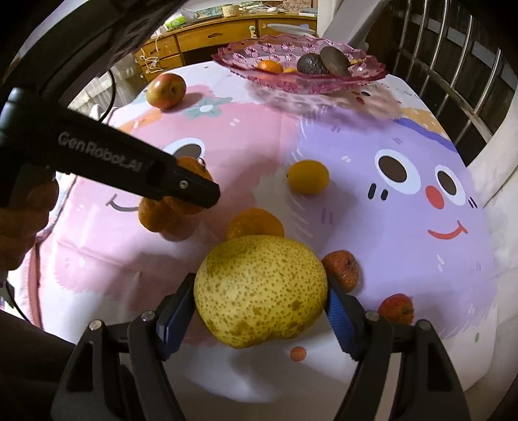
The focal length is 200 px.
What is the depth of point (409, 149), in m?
0.202
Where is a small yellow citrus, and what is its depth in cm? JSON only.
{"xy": [308, 177], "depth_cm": 16.1}
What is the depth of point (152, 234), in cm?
17.7
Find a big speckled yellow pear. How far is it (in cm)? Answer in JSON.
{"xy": [261, 290], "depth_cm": 8.6}
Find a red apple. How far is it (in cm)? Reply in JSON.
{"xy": [167, 91], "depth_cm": 23.7}
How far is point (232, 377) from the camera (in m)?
0.119
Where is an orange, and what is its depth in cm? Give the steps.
Pixel: (256, 223)
Endpoints: (228, 224), (280, 221)
Size in pixels = √((280 − 228)² + (224 − 221)²) = 52 px
Real size ≈ 3.7 cm
Distance from the camera = focal length × real size / size in pixels = 200 × 3.7 / 52 = 14.2 cm
